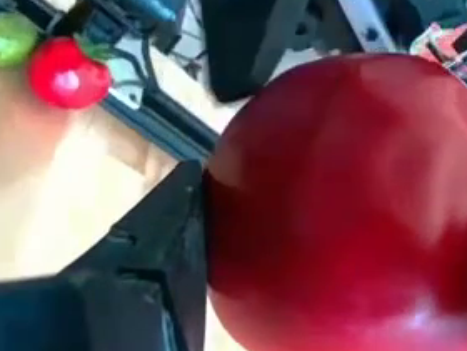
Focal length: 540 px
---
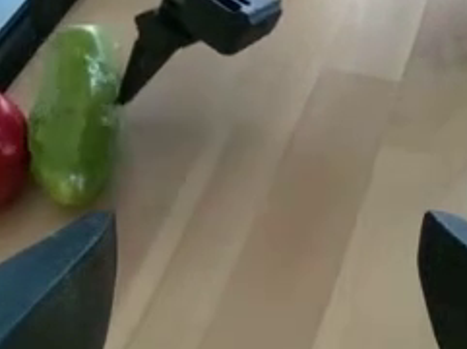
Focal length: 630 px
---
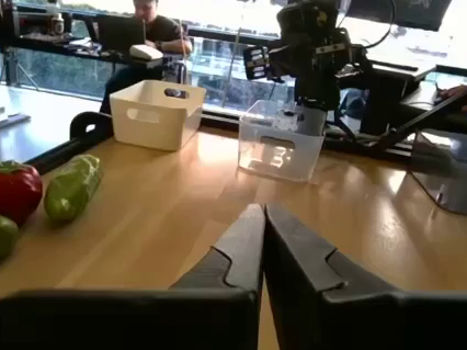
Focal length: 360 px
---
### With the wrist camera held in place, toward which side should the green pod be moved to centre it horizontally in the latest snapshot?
Right

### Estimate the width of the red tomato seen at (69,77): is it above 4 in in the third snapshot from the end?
No

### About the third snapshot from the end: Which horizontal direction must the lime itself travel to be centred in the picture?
Right

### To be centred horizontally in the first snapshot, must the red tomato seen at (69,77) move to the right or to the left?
Right

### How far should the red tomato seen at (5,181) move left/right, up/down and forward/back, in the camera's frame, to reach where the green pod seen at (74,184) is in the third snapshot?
Right: 2.0 in, down: 0.3 in, forward: 1.7 in

